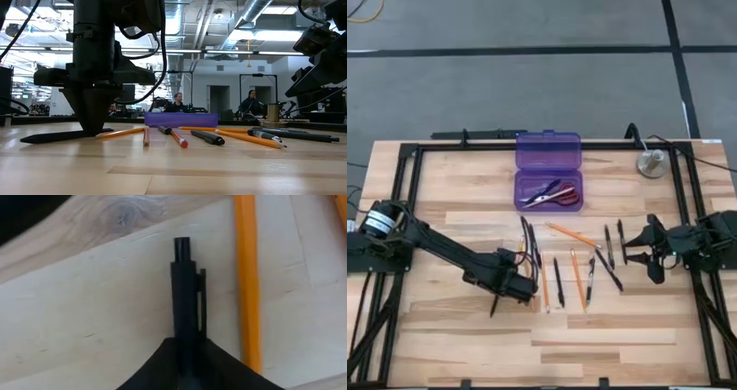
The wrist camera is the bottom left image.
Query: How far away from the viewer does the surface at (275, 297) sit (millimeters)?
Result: approx. 97 mm
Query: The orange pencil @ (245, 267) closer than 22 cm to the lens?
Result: yes
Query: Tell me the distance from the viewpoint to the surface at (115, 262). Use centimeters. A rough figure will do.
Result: approx. 10 cm
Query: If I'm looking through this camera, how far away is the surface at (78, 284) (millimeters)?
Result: approx. 101 mm
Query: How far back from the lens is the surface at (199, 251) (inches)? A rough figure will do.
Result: approx. 4 in
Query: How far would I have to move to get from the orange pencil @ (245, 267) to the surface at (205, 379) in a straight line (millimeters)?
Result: approx. 44 mm
